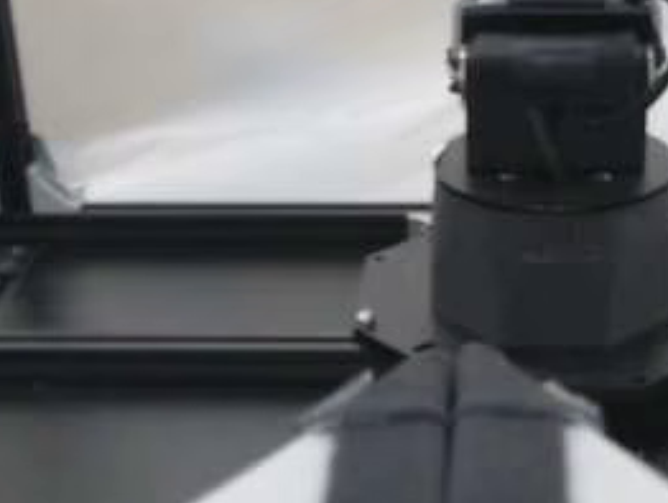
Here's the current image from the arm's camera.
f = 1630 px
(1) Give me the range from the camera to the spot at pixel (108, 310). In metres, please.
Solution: 0.897 m
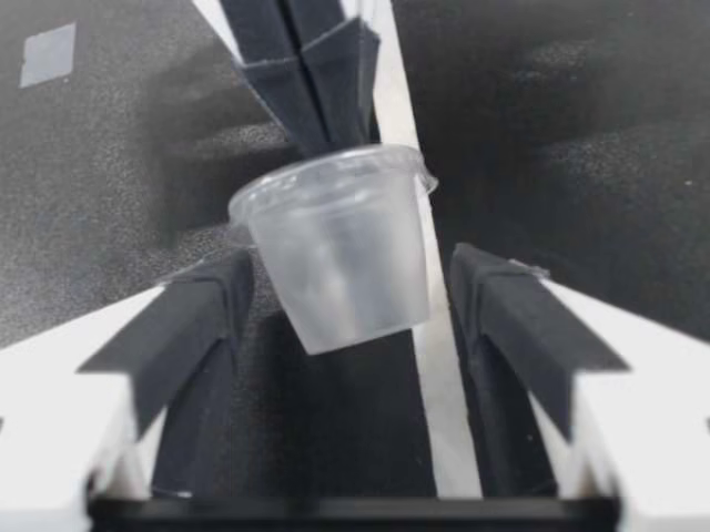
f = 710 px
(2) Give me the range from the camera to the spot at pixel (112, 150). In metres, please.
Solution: 0.189 m
